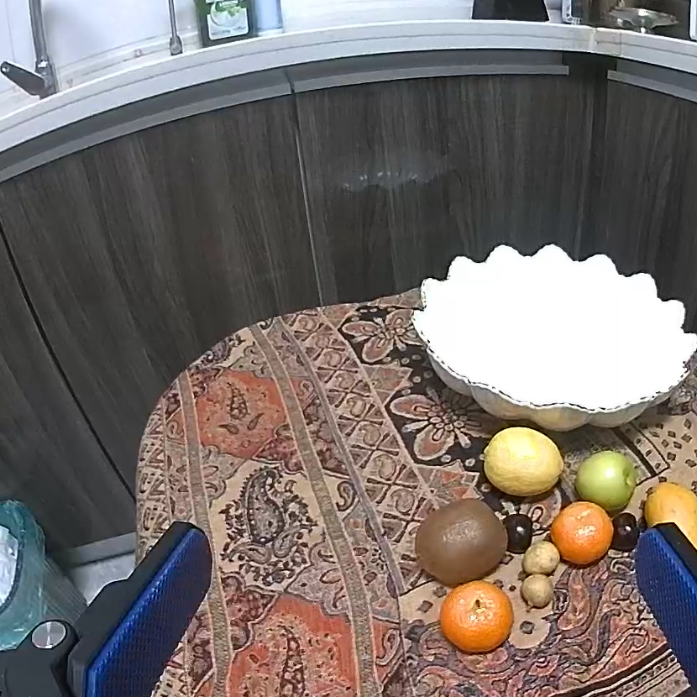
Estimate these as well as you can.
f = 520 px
Explaining to a person looking back at the camera: is the kiwi on their right or left relative to the green apple?
Answer:
Right.
Suppose a robot labels objects in order along a horizontal pass, and the kiwi gets a later label than the green apple. Did it start at the right or left?
Answer:
Right.
